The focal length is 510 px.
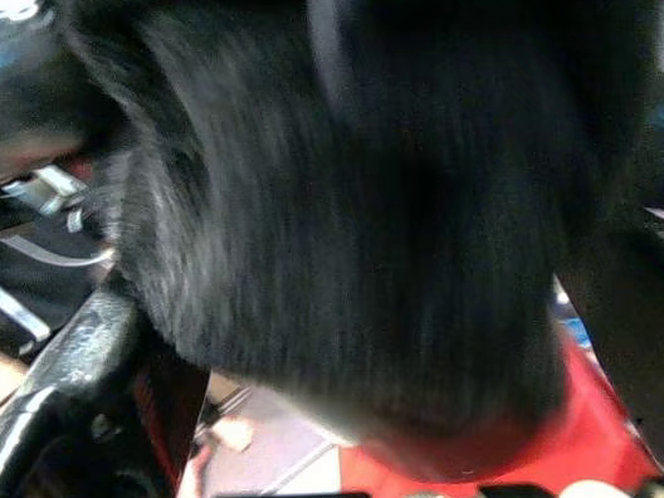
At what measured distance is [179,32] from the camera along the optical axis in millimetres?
56

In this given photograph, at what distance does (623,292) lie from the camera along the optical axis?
0.237 ft

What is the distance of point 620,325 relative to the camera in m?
0.07

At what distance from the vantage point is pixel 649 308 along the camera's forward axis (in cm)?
6.7

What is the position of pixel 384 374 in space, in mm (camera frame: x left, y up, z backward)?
(-6, -15, -60)

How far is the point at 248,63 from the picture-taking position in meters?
0.05

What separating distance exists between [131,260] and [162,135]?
0.053 feet

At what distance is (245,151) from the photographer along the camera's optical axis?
0.173ft

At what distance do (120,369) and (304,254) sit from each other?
0.083 feet

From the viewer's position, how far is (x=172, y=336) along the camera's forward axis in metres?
0.06

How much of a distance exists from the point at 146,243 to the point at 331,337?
0.080ft

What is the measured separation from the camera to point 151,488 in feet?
0.21

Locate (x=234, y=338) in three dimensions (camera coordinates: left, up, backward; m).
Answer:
(0.011, -0.010, -0.059)

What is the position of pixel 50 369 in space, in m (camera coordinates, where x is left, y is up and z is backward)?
(0.032, -0.014, -0.060)

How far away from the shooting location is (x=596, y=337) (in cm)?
8.1
